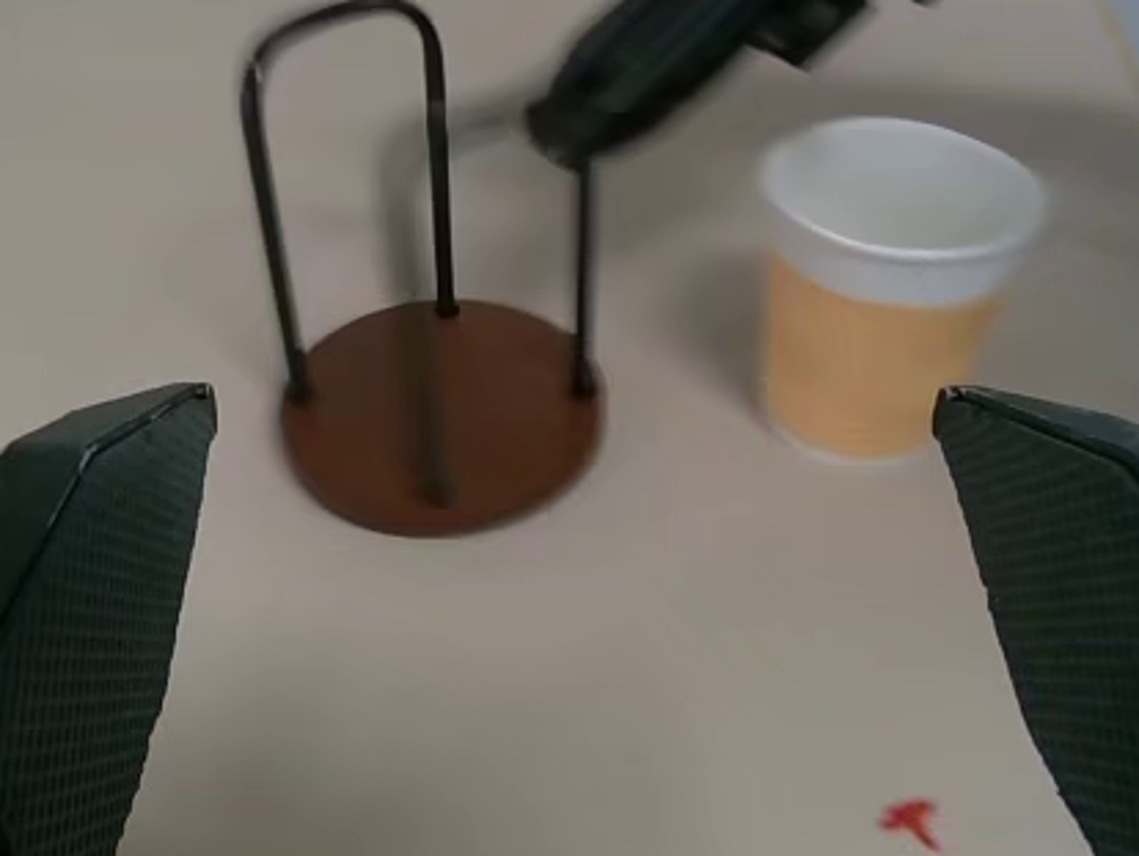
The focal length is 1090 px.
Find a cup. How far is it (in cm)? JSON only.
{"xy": [890, 326], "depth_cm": 28.6}
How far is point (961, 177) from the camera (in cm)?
30.5
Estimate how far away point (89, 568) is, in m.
0.073
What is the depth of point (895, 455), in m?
0.323
